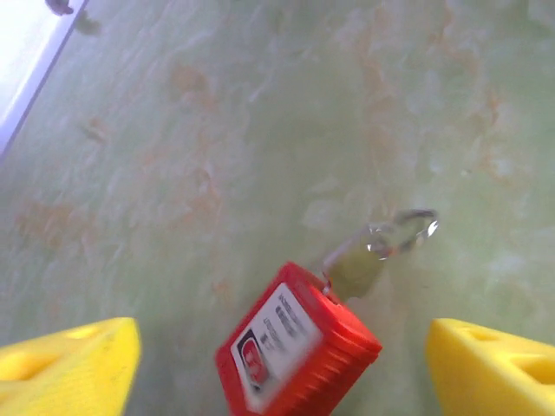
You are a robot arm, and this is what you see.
**Say someone nudges the key at (386, 243) straight toward the middle of the picture. Would it slide right or left?**
Left

**To wedge a folded napkin into the gap between the key at (386, 243) and the padlock at (294, 352), which side of the padlock at (294, 352) should it go against, from the camera's view: left or right?**
Right

